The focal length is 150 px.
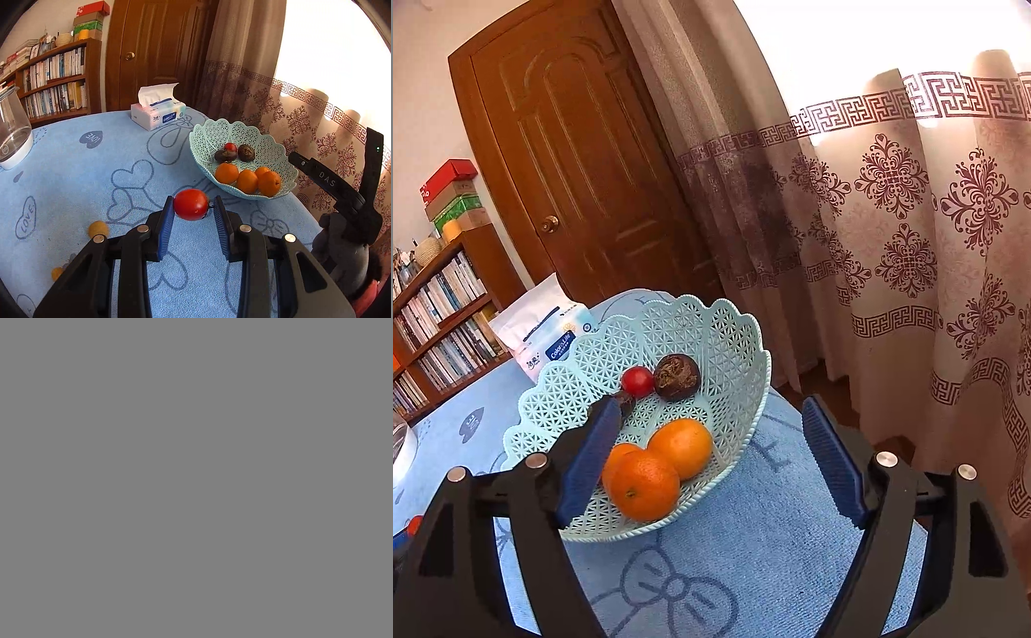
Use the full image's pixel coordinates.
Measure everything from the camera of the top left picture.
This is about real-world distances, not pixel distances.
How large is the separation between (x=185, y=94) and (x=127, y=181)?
3.722 feet

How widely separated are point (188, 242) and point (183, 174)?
4.66 inches

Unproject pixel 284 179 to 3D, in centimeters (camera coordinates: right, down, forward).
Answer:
(16.9, 3.5, 24.6)

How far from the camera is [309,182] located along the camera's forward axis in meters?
0.499

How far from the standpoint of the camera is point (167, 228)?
87 millimetres

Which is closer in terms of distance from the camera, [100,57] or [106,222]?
[106,222]

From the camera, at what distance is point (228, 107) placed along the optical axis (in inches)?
33.72

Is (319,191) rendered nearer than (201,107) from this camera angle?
Yes

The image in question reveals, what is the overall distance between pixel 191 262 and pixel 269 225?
133 mm

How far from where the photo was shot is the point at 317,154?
1.297 feet

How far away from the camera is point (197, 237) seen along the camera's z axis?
0.568 ft

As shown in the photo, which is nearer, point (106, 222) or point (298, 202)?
point (106, 222)

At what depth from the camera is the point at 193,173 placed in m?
0.262

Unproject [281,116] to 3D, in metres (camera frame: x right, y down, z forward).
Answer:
(0.375, -0.192, 0.549)

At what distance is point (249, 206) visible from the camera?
225 mm

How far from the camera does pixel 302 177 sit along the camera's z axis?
18.21 inches

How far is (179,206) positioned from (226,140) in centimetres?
25.2
